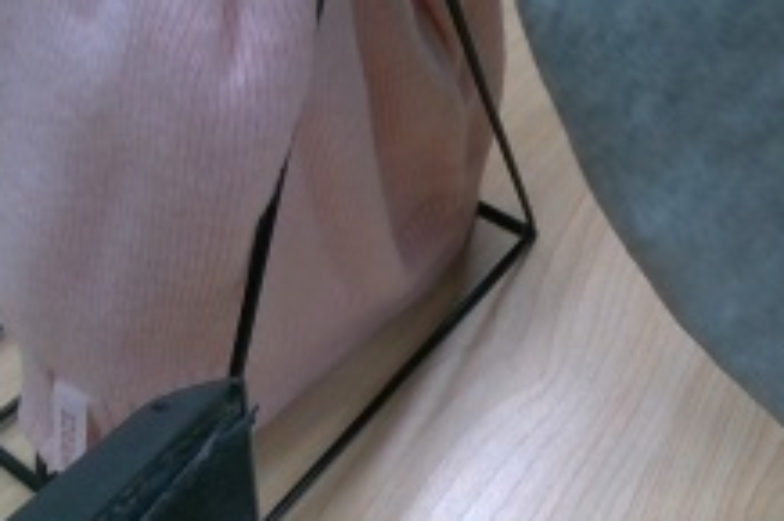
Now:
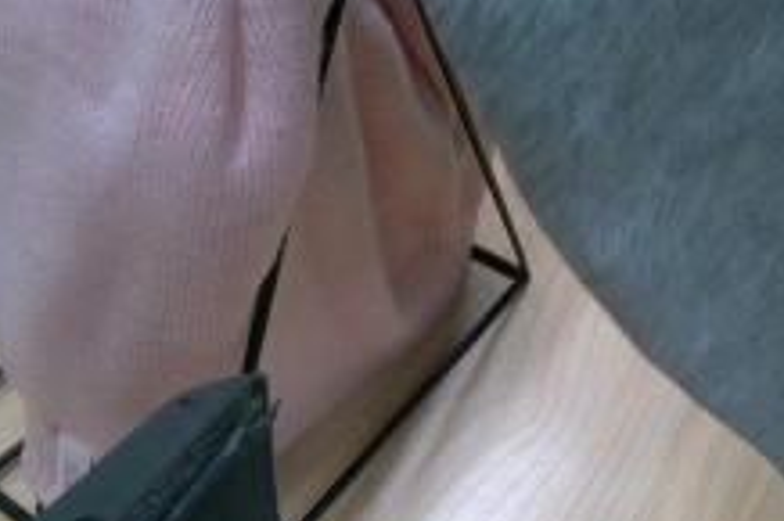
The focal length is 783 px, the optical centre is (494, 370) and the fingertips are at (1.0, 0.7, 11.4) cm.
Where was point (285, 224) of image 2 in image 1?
[284, 153]
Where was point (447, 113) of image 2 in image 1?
[453, 55]
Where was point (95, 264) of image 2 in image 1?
[86, 195]
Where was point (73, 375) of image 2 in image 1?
[68, 316]
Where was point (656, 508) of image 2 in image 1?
[666, 465]
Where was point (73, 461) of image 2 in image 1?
[70, 410]
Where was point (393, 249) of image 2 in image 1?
[396, 197]
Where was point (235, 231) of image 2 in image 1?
[231, 157]
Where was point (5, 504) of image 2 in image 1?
[3, 458]
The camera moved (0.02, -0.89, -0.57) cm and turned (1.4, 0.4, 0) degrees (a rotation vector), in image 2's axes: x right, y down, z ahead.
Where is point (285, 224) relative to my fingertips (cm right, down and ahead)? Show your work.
Match in image 1: (284, 153)
Lens distortion: small
Corrected for the turn = (284, 153) rotated by (-1.4, -0.4, 0) degrees = (280, 173)
Shift in y = 173 - 224 = -51 px
Pixels from centre = 173 - 370 = -197 px
Depth = (focal length · move down - pixels from centre · move ahead) / shift = (783 · (-0.89) - (-197) · (-0.57)) / (-51) = (-696.87 - 112.29) / (-51) = -809.16 / (-51) = 15.9 cm
Right of the camera = (x - centre x) · depth / focal length = (285 - 494) · 15.9 / 783 = -4.2 cm
Down from the camera = (y - centre y) · depth / focal length = (224 - 370) · 15.9 / 783 = -3.0 cm
Offset = (right, down, depth) - fingertips = (-4.2, -3.0, 15.9) - (1.0, 0.7, 11.4) = (-5.2, -3.7, 4.5) cm
Would closing now pinch that exact spot? no
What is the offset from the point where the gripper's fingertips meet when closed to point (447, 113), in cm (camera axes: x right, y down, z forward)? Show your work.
Match in image 1: (453, 55)
Lens distortion: small
Corrected for the turn = (453, 55) rotated by (-1.4, -0.4, 0) degrees = (448, 77)
Shift in y = 77 - 113 = -36 px
Pixels from centre = 77 - 370 = -293 px
Depth = (focal length · move down - pixels from centre · move ahead) / shift = (783 · (-0.89) - (-293) · (-0.57)) / (-36) = (-696.87 - 167.01) / (-36) = -863.88 / (-36) = 24.0 cm
Right of the camera = (x - centre x) · depth / focal length = (447 - 494) · 24.0 / 783 = -1.4 cm
Down from the camera = (y - centre y) · depth / focal length = (113 - 370) · 24.0 / 783 = -7.9 cm
Offset = (right, down, depth) - fingertips = (-1.4, -7.9, 24.0) - (1.0, 0.7, 11.4) = (-2.4, -8.6, 12.6) cm
Would closing now pinch that exact spot? no
